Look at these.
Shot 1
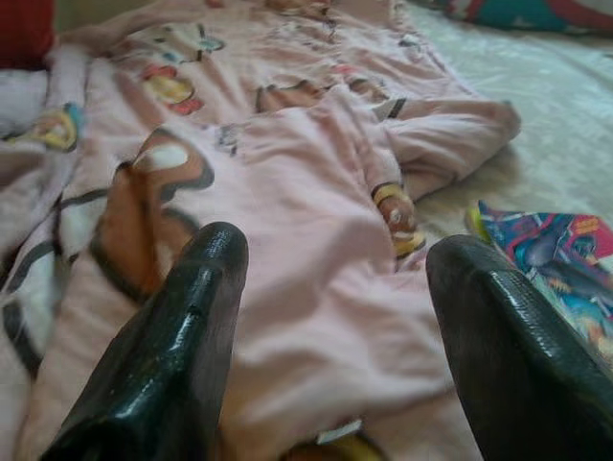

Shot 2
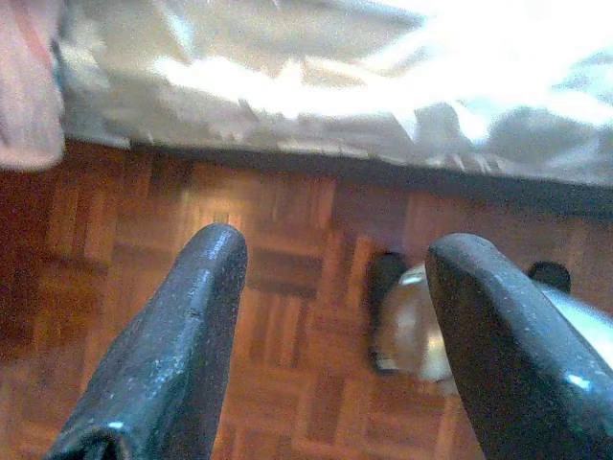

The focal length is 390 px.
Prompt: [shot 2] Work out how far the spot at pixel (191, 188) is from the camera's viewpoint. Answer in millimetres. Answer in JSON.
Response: {"result_mm": 699}

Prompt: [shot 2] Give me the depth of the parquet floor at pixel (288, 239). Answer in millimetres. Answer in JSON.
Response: {"result_mm": 691}

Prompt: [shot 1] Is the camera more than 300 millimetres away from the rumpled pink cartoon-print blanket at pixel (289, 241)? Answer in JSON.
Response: {"result": false}

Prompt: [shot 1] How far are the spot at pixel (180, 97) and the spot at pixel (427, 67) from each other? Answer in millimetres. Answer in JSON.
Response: {"result_mm": 436}

